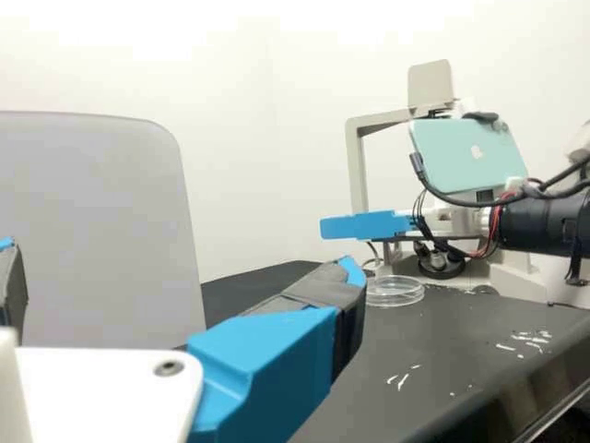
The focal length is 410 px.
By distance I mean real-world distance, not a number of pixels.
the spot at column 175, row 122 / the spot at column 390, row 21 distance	571 millimeters
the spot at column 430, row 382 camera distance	306 millimeters
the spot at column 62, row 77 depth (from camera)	892 millimeters
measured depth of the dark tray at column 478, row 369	317 millimeters
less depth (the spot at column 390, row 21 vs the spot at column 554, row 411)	the spot at column 554, row 411
